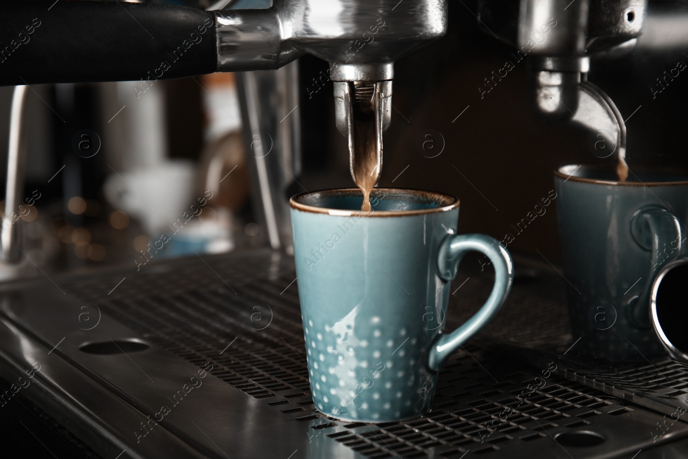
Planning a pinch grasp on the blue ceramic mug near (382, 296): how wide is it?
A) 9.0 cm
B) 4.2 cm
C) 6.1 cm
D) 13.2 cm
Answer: A
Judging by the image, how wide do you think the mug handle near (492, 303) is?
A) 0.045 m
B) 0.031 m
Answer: B
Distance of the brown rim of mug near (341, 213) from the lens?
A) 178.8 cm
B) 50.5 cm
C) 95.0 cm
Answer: B
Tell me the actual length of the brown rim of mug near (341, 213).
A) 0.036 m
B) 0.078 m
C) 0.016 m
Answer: B
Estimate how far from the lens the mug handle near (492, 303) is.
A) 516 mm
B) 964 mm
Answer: A
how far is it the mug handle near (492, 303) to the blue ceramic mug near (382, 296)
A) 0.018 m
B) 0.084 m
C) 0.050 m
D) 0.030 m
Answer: C
